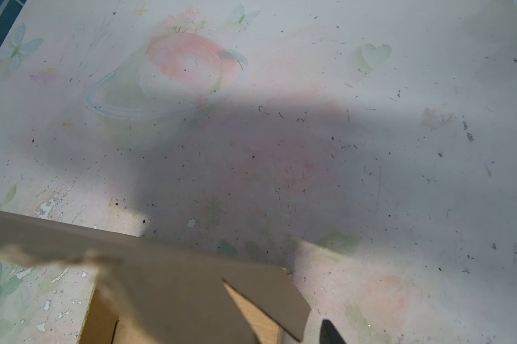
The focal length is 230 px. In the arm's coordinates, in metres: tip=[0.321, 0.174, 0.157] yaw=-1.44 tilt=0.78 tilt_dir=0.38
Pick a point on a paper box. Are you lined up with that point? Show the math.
Paper box: pixel (216, 332)
Where the gripper would land if lowered straight down: (301, 297)
Offset right in the image ≈ -0.019 m
Offset up in the image ≈ 0.001 m
Image right, in the arm's axes = (cos(yaw), sin(yaw)) = (cos(-1.44), sin(-1.44)) = (0.130, -0.991)
Image up, in the arm's axes = (-sin(yaw), cos(yaw)) = (0.991, 0.130)
Move = offset right × image right + offset up × image up = -0.019 × (0.130, -0.991) + 0.001 × (0.991, 0.130) = (-0.001, 0.019) m
New position = tip + move = (0.321, 0.174) + (-0.001, 0.019) = (0.320, 0.193) m
Length of the move = √((-0.001)² + 0.019²) = 0.019 m
Lined up (within 0.02 m)? 0.019 < 0.02, so yes
